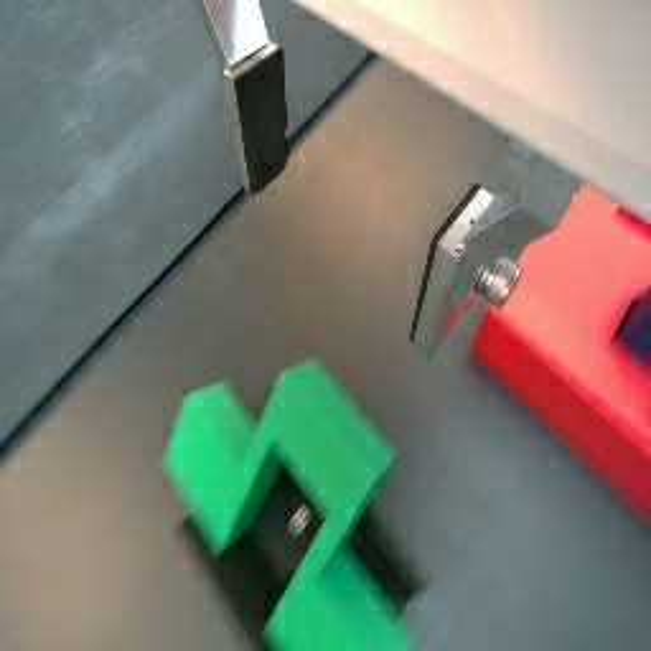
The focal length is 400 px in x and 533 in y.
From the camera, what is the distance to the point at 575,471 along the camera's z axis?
0.262 metres

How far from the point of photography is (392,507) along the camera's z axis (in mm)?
266

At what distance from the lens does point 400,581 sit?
24.4cm

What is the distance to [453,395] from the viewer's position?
0.287 meters

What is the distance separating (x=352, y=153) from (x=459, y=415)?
204mm

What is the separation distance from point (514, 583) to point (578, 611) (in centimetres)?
3.6

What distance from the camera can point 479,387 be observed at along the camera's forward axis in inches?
11.30

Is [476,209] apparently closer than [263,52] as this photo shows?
Yes

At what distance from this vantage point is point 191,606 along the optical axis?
0.255m

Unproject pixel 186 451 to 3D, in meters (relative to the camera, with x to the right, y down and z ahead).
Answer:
(-0.081, 0.059, 0.245)

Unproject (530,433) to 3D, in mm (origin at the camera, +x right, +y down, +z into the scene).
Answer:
(147, 56, 273)

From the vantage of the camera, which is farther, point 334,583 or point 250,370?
point 250,370

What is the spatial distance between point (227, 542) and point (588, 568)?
222 millimetres

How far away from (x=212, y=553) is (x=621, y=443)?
9.55 inches

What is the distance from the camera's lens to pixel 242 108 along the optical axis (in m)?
0.148

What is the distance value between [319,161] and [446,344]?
175mm

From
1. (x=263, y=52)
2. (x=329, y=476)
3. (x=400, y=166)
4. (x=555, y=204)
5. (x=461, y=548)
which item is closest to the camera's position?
(x=555, y=204)

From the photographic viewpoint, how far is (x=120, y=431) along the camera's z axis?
30.1 centimetres

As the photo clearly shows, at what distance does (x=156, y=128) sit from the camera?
12.87 inches

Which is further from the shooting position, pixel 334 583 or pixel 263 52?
pixel 334 583

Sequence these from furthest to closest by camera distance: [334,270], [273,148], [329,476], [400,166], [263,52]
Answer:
[400,166] > [334,270] > [329,476] > [273,148] > [263,52]

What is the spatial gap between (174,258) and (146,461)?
12.9cm

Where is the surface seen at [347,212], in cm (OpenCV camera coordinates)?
(2.5, -7.5, 35.1)
